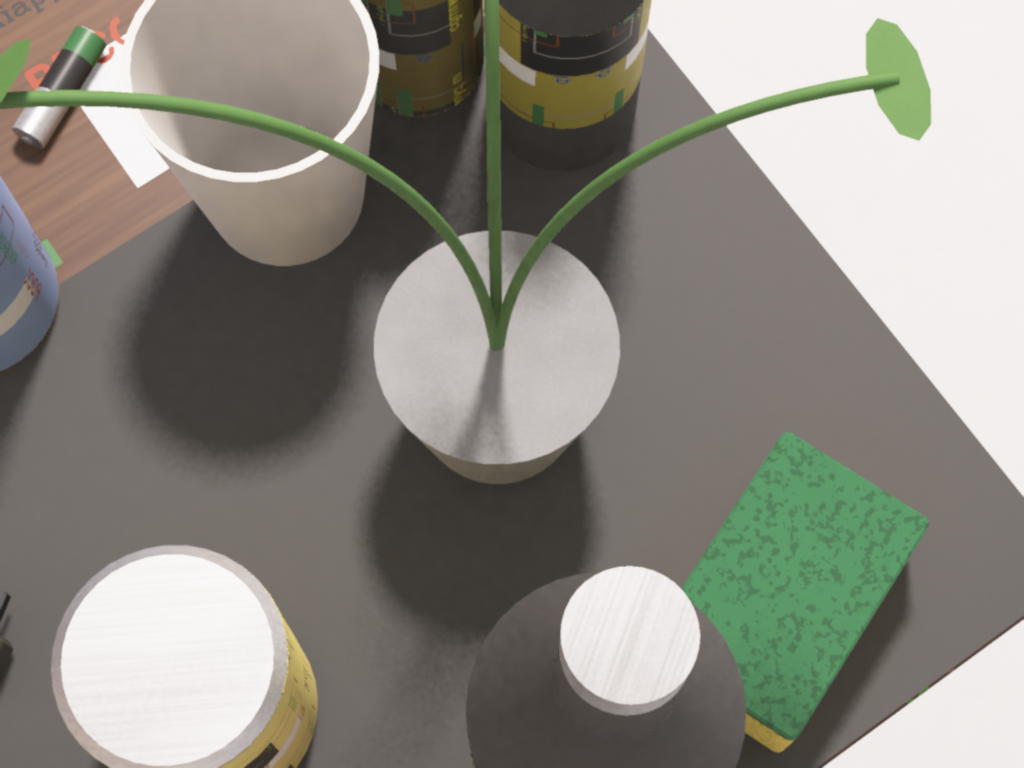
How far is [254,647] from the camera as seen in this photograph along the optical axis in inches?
24.47

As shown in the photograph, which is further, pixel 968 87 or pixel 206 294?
pixel 968 87

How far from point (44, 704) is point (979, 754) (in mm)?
861

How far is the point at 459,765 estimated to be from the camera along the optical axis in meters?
0.720

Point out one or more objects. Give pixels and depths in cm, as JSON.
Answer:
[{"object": "can", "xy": [182, 666], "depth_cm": 62.0}, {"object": "sponge", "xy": [800, 580], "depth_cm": 69.9}]

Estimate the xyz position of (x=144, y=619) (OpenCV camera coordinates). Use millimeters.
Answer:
(-115, 74, 624)

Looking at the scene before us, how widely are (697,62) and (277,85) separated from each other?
2.797 feet

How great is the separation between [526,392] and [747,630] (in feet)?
0.373

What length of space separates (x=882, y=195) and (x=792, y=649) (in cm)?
89.9

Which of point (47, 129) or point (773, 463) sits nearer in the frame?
point (773, 463)

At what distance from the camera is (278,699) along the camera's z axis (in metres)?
0.621

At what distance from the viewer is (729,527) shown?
704 mm

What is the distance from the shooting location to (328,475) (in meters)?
0.752

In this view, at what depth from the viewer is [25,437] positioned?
756 millimetres

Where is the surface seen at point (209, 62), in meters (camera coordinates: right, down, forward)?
(-0.111, -0.118, 0.734)

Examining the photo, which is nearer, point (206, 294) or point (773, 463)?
point (773, 463)

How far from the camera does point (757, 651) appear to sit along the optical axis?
2.268ft

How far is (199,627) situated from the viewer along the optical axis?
2.045ft
